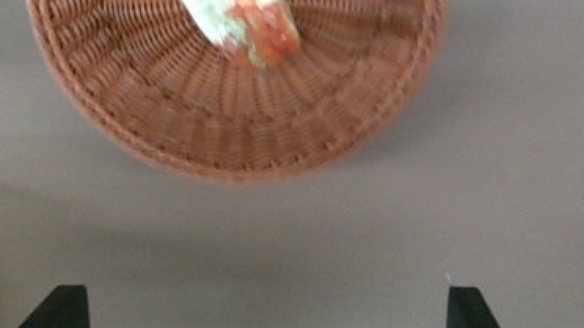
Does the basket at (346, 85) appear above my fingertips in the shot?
yes
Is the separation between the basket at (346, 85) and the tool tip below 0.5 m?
yes
